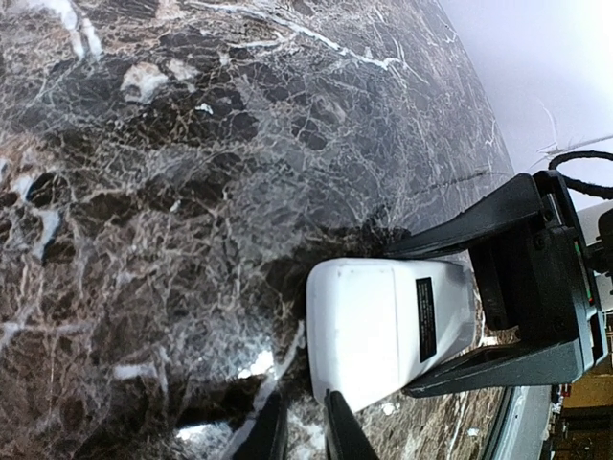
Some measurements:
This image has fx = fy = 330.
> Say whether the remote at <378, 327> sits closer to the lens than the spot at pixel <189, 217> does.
no
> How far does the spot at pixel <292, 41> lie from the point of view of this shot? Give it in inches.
~5.4 inches
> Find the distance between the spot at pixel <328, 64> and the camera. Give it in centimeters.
~15.4 centimeters
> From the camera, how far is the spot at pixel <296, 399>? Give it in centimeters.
~10.2 centimeters
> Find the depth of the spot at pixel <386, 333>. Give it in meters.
~0.113 meters
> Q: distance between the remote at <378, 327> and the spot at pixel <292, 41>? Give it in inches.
~5.1 inches
